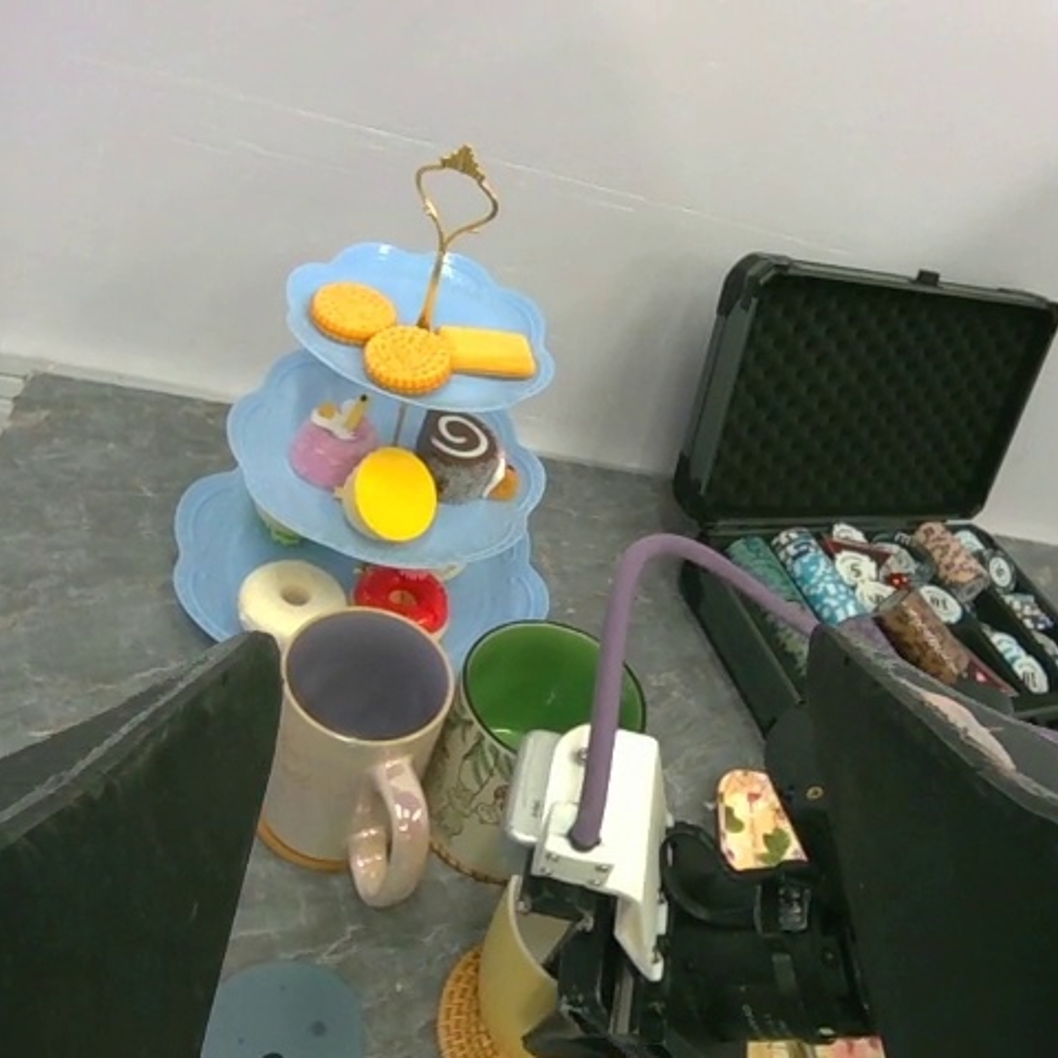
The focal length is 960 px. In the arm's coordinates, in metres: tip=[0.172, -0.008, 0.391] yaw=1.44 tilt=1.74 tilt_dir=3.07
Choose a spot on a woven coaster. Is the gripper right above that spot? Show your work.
Woven coaster: pixel (463, 997)
Where the gripper would land: below the image
Error right in the image: about 0.073 m
Error up in the image: about 0.115 m
Image right, in the arm's axes = (cos(yaw), sin(yaw)) = (cos(1.44), sin(1.44)) = (0.130, 0.991)
Image up, in the arm's axes = (-sin(yaw), cos(yaw)) = (-0.991, 0.130)
Move = error right * image right + error up * image up = 0.073 * (0.130, 0.991) + 0.115 * (-0.991, 0.130) = (-0.104, 0.087) m
Target = tip + move = (0.172, -0.008) + (-0.104, 0.087) = (0.068, 0.079) m
Length of the move = sqrt((-0.104)^2 + 0.087^2) = 0.136 m
Lined up (within 0.02 m)? 0.136 >= 0.02, so no
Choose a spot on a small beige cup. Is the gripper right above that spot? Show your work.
Small beige cup: pixel (364, 666)
Where the gripper would land: below the image
Error right in the image: about -0.014 m
Error up in the image: about 0.226 m
Image right, in the arm's axes = (cos(yaw), sin(yaw)) = (cos(1.44), sin(1.44)) = (0.130, 0.991)
Image up, in the arm's axes = (-sin(yaw), cos(yaw)) = (-0.991, 0.130)
Move = error right * image right + error up * image up = -0.014 * (0.130, 0.991) + 0.226 * (-0.991, 0.130) = (-0.226, 0.016) m
Target = tip + move = (0.172, -0.008) + (-0.226, 0.016) = (-0.054, 0.008) m
Length of the move = sqrt((-0.226)^2 + 0.016^2) = 0.227 m
Lined up (within 0.02 m)? 0.227 >= 0.02, so no
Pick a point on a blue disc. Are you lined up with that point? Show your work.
Blue disc: pixel (287, 1008)
Where the gripper would land: below the image
Error right in the image: about -0.014 m
Error up in the image: about 0.100 m
Image right, in the arm's axes = (cos(yaw), sin(yaw)) = (cos(1.44), sin(1.44)) = (0.130, 0.991)
Image up, in the arm's axes = (-sin(yaw), cos(yaw)) = (-0.991, 0.130)
Move = error right * image right + error up * image up = -0.014 * (0.130, 0.991) + 0.100 * (-0.991, 0.130) = (-0.101, -0.001) m
Target = tip + move = (0.172, -0.008) + (-0.101, -0.001) = (0.071, -0.009) m
Length of the move = sqrt((-0.101)^2 + (-0.001)^2) = 0.101 m
Lined up (within 0.02 m)? 0.101 >= 0.02, so no
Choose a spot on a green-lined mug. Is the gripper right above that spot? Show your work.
Green-lined mug: pixel (527, 671)
Where the gripper would land: below the image
Error right in the image: about 0.075 m
Error up in the image: about 0.256 m
Image right, in the arm's axes = (cos(yaw), sin(yaw)) = (cos(1.44), sin(1.44)) = (0.130, 0.991)
Image up, in the arm's axes = (-sin(yaw), cos(yaw)) = (-0.991, 0.130)
Move = error right * image right + error up * image up = 0.075 * (0.130, 0.991) + 0.256 * (-0.991, 0.130) = (-0.244, 0.108) m
Target = tip + move = (0.172, -0.008) + (-0.244, 0.108) = (-0.072, 0.100) m
Length of the move = sqrt((-0.244)^2 + 0.108^2) = 0.267 m
Lined up (within 0.02 m)? 0.267 >= 0.02, so no
